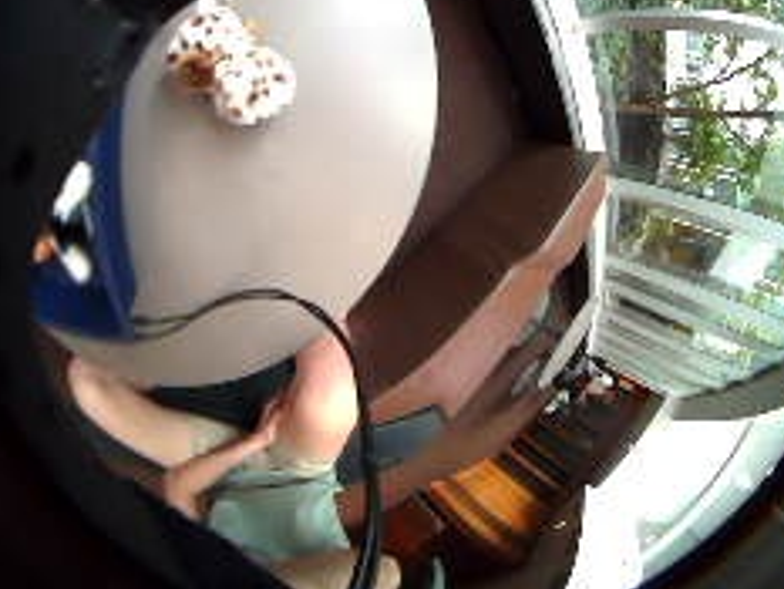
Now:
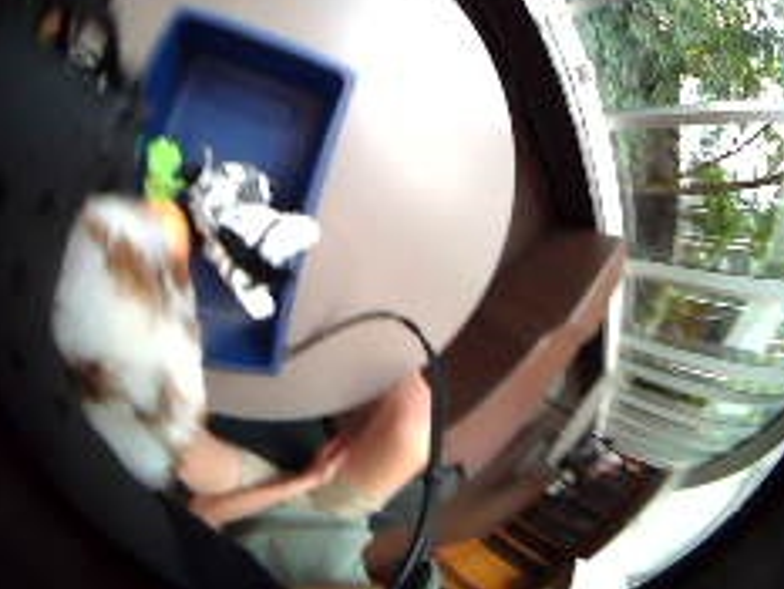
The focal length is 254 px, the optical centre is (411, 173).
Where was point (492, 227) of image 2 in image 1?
[407, 147]
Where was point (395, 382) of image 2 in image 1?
[309, 344]
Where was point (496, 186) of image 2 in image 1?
[407, 93]
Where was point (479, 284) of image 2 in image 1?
[399, 221]
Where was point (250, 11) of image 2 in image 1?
out of view
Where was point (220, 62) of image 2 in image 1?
out of view
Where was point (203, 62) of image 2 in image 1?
out of view
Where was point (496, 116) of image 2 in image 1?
out of view
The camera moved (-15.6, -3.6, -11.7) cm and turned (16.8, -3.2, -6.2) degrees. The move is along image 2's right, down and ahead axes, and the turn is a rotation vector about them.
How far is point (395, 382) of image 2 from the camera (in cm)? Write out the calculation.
Same point in image 1: (309, 344)
Lens distortion: too large to triangulate
Depth ≈ 41.1 cm
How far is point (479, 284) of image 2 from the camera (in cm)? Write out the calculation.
Same point in image 1: (399, 221)
Lens distortion: too large to triangulate
Depth ≈ 50.2 cm
